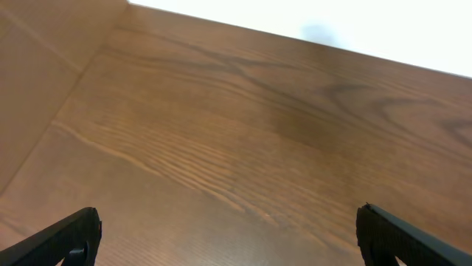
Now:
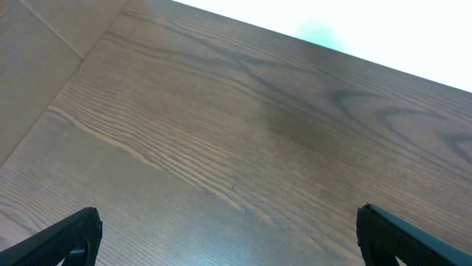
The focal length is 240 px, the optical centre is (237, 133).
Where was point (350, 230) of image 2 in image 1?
[351, 223]
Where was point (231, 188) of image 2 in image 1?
[231, 190]
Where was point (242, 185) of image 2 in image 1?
[241, 186]
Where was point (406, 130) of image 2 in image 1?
[403, 120]
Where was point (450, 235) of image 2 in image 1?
[455, 223]
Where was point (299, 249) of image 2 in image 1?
[302, 246]
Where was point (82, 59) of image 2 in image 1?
[80, 74]
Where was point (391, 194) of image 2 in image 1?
[392, 185]
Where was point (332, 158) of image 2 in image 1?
[329, 153]
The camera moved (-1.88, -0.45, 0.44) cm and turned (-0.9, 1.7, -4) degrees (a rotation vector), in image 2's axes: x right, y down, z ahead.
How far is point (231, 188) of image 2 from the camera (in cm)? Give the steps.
Match in image 1: (231, 190)
Lens distortion: small
Corrected for the turn = (231, 190) rotated by (0.9, -1.7, 4) degrees = (220, 185)
Parallax in x = 220 − 231 = -11 px
Pixels from centre = 220 − 237 = -17 px
Depth = (focal length × move right − pixels from centre × move ahead) ÷ parallax = (240 × (-1.88) − (-17) × 0.44) ÷ (-11) = (-451.2 − (-7.48)) ÷ (-11) = -443.72 ÷ (-11) = 40.3 cm
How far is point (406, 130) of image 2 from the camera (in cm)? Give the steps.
Match in image 1: (403, 120)
Lens distortion: small
Corrected for the turn = (403, 120) rotated by (0.9, -1.7, 4) degrees = (393, 128)
Parallax in x = 393 − 406 = -13 px
Pixels from centre = 393 − 237 = 156 px
Depth = (focal length × move right − pixels from centre × move ahead) ÷ parallax = (240 × (-1.88) − 156 × 0.44) ÷ (-13) = (-451.2 − 68.64) ÷ (-13) = -519.84 ÷ (-13) = 40.0 cm
